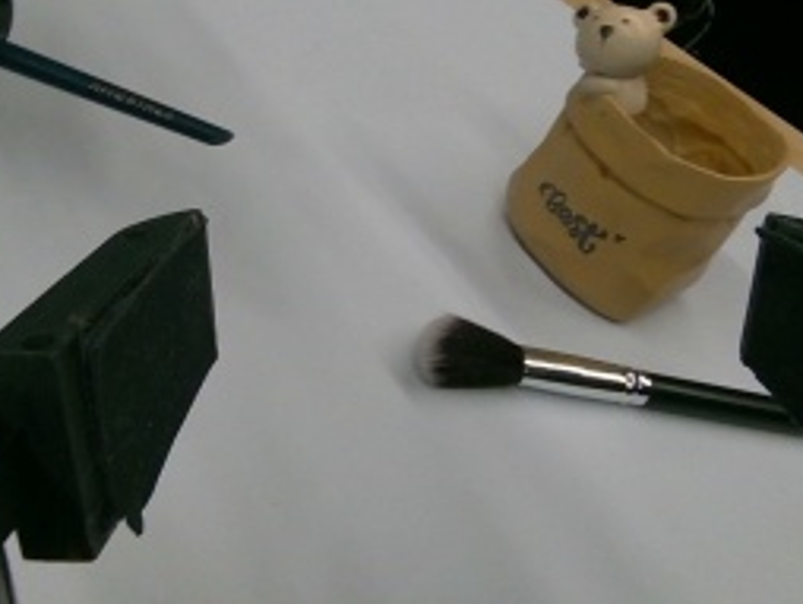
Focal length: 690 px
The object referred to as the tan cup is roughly 10.0cm long.
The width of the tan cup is 7.1cm.
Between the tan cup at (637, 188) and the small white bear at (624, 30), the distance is 5.1cm.
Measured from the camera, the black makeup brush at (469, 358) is 21.7cm away.
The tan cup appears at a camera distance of 22.8cm.
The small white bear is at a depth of 22.1cm.
